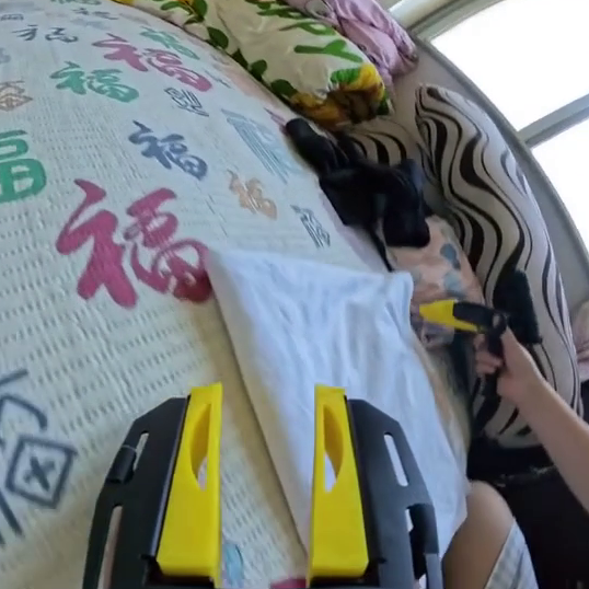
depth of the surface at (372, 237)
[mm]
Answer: 666 mm
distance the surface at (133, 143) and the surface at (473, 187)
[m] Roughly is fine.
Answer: 0.78 m
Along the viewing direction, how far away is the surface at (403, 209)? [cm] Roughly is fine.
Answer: 63 cm
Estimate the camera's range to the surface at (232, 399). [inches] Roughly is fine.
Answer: 8 in
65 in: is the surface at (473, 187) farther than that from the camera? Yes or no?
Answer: no
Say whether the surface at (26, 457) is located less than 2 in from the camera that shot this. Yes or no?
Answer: no
